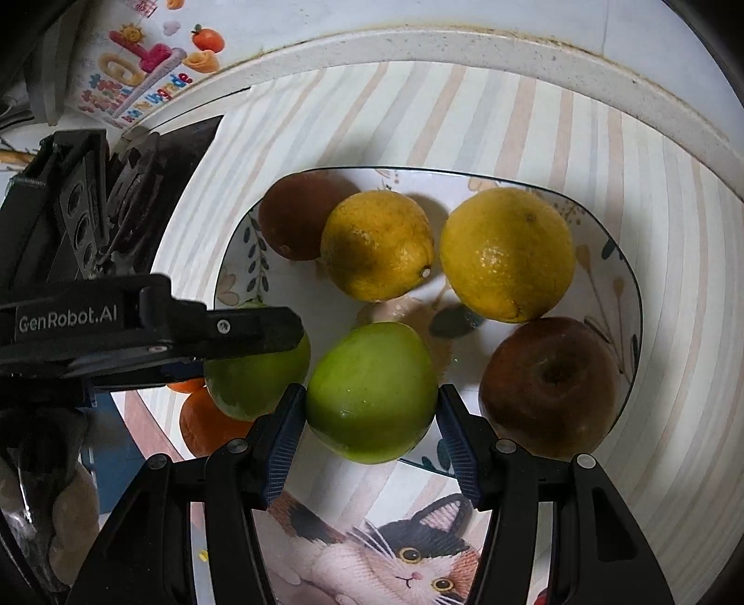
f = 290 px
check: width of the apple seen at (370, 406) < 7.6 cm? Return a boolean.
true

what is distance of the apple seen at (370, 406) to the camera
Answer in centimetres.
around 9.6 cm

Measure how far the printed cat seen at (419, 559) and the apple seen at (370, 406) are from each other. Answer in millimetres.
around 150 mm

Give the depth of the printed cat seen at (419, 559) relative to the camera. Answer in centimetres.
around 14.5 cm

